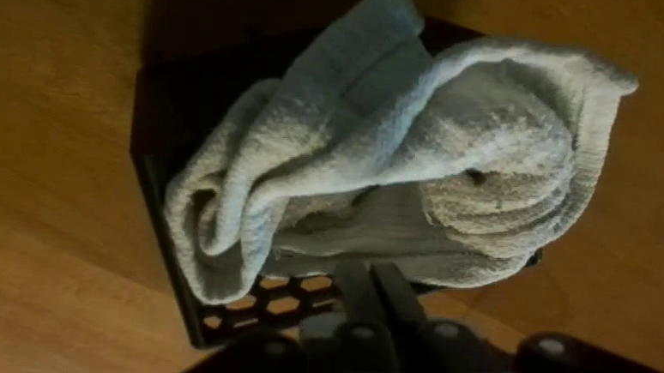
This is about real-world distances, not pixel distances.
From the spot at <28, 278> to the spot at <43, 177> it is 6.2cm.
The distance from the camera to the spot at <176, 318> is 36.8cm.
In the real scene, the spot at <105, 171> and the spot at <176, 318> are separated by 10.2cm, point to point.
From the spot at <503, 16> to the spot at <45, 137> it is 24.6cm.
